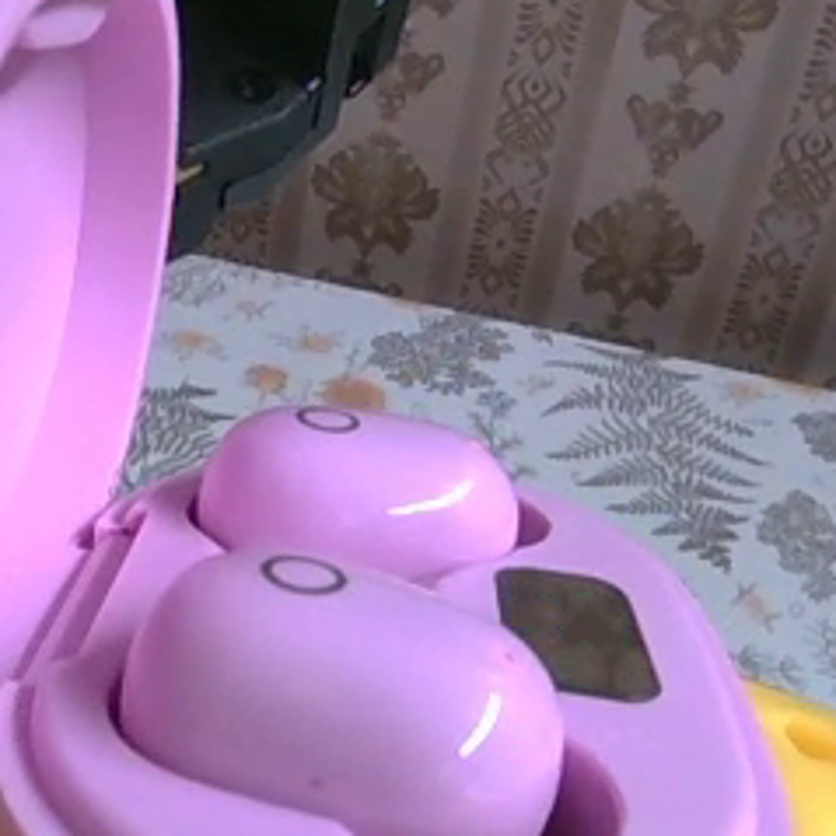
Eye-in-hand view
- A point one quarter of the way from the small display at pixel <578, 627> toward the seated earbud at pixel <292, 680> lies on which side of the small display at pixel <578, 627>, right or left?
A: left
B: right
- A
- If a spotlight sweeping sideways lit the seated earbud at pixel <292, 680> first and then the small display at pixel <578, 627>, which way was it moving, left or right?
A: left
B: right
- B
